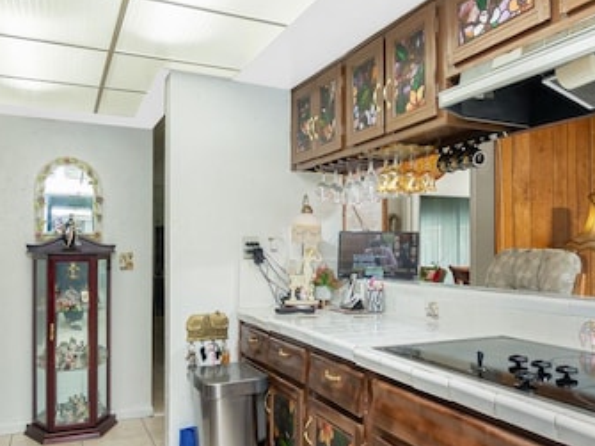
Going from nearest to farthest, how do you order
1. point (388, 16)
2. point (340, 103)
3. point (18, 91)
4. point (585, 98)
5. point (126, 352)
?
point (585, 98), point (388, 16), point (340, 103), point (18, 91), point (126, 352)

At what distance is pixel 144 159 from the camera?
423 centimetres

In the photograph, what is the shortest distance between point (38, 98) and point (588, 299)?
11.3ft

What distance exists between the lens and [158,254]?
5.19 m

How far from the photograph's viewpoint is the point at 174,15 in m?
2.29

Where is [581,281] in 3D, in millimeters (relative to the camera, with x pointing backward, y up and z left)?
(-2113, -244, -1173)

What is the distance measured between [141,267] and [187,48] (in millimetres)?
2053

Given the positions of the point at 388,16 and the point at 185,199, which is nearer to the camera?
the point at 388,16

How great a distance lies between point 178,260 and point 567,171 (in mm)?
2014

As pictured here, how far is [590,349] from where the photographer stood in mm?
1627

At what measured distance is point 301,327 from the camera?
2.30 metres

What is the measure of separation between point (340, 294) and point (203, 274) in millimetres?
790

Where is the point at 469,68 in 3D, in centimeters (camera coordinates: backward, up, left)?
(-179, 52, -59)

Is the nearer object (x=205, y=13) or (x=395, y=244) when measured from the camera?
(x=205, y=13)

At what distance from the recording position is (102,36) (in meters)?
2.55

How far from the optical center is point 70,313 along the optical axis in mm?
3806

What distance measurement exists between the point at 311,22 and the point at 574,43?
1.22 meters

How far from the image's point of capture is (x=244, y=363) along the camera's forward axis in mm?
2892

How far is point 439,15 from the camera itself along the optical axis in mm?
1962

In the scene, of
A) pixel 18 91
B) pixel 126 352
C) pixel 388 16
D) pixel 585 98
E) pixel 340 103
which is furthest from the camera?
pixel 126 352

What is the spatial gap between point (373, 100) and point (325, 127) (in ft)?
1.52

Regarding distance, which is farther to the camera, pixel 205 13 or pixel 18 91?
pixel 18 91

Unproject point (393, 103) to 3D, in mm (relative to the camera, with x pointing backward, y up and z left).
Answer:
(-2239, 501, -410)
